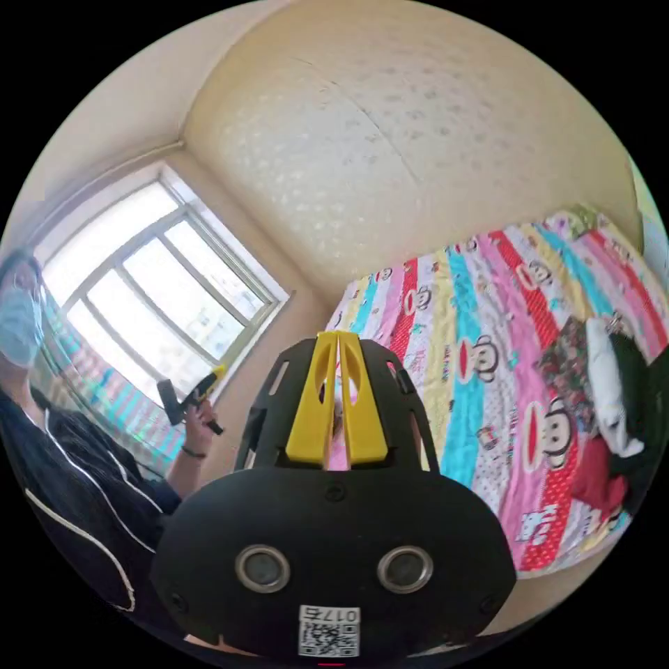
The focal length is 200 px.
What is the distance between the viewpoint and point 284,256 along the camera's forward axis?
1.899 m

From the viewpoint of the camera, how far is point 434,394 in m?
0.574

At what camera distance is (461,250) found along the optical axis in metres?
0.947

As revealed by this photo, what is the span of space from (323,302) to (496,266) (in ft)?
5.310

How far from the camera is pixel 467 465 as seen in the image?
368 millimetres

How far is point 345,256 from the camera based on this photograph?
5.107ft

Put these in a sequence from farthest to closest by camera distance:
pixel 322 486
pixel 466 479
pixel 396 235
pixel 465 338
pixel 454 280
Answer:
pixel 396 235
pixel 454 280
pixel 465 338
pixel 466 479
pixel 322 486

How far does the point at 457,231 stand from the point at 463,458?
1.247 m

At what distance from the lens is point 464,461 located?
382 mm

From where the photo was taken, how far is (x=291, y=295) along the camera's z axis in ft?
6.131

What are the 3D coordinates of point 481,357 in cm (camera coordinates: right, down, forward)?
(49.9, 5.0, 53.3)

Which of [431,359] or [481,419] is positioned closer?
[481,419]

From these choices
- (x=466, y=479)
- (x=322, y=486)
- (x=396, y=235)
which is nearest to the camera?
(x=322, y=486)

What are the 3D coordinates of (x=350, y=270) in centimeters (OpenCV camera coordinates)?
(17.6, -62.1, 163.6)

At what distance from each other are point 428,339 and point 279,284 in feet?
4.883

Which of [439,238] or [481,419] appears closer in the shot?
[481,419]

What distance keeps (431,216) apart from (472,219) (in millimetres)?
265

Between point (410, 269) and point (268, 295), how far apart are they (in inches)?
53.94

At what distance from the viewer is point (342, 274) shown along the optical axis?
1714 millimetres

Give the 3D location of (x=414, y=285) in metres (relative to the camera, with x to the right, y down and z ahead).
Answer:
(0.489, -0.326, 1.053)

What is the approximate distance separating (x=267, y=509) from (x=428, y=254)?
1489 millimetres

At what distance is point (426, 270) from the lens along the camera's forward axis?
106.8cm
